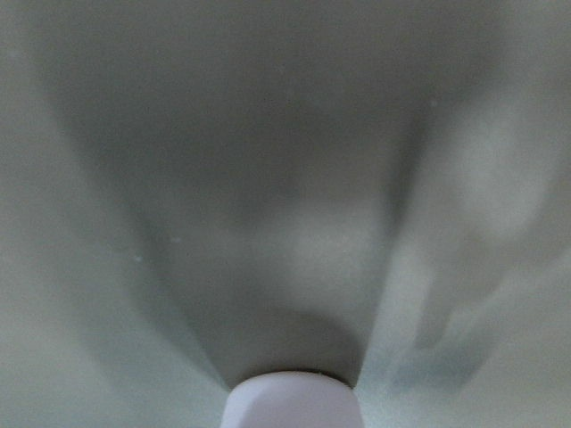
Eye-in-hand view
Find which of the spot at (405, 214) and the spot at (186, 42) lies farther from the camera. The spot at (405, 214).
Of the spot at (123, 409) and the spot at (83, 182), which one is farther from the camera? The spot at (123, 409).
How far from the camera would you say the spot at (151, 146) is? About 9.1 centimetres.
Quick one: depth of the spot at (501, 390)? About 18.8 centimetres.
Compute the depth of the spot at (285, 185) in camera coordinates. About 9.9 centimetres.
